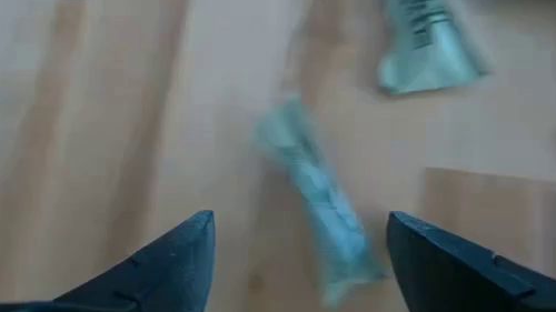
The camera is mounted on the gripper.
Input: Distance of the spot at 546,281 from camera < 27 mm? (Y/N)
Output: N
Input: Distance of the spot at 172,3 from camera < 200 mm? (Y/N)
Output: Y
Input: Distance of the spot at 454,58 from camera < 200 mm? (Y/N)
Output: Y
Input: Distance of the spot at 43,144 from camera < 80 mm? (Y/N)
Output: N
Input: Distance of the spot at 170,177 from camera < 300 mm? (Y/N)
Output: Y
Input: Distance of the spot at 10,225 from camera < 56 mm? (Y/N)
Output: N
